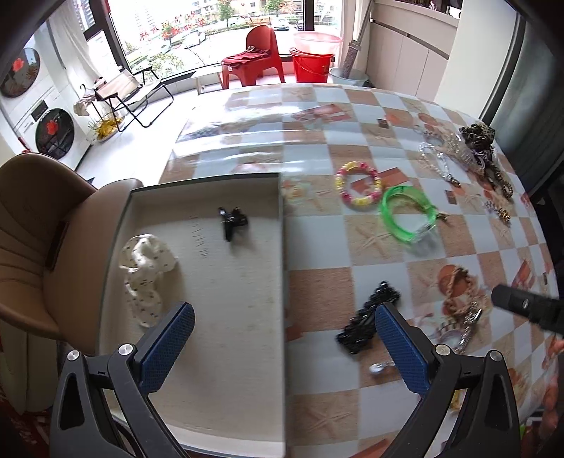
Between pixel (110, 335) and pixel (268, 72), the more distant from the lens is pixel (268, 72).
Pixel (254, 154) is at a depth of 301 millimetres.
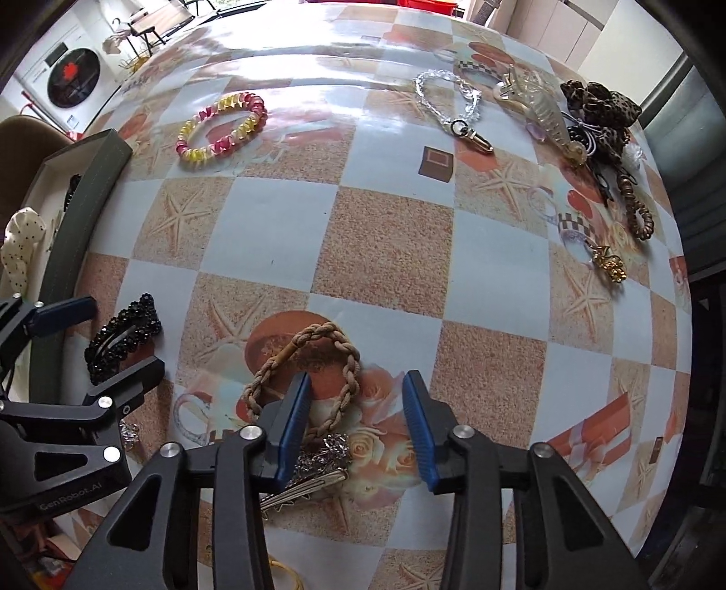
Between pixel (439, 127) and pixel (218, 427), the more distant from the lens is pixel (439, 127).
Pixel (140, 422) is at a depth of 122 millimetres.
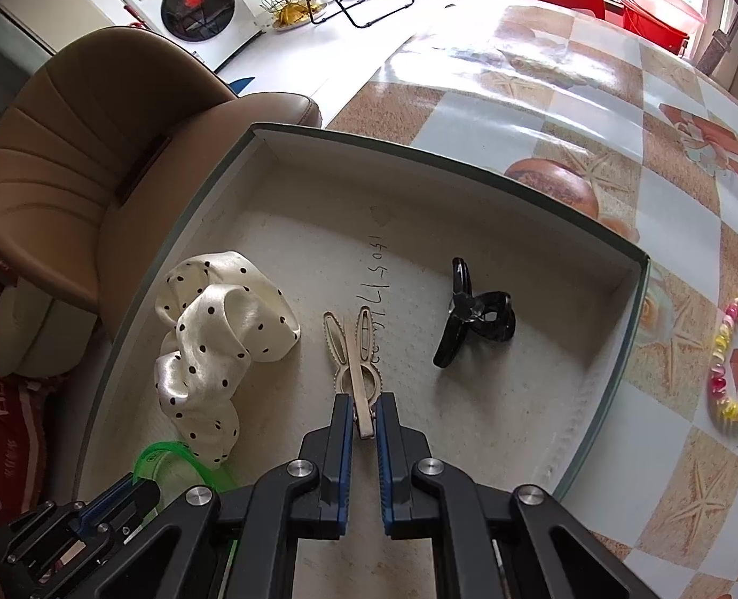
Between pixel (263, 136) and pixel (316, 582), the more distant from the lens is pixel (263, 136).
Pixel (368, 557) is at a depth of 109 millimetres.
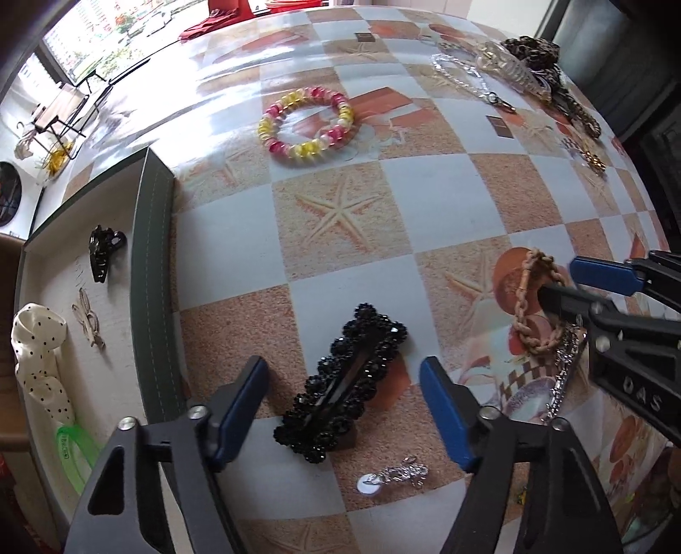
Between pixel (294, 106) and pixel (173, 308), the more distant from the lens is pixel (294, 106).
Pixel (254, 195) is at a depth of 142 millimetres.
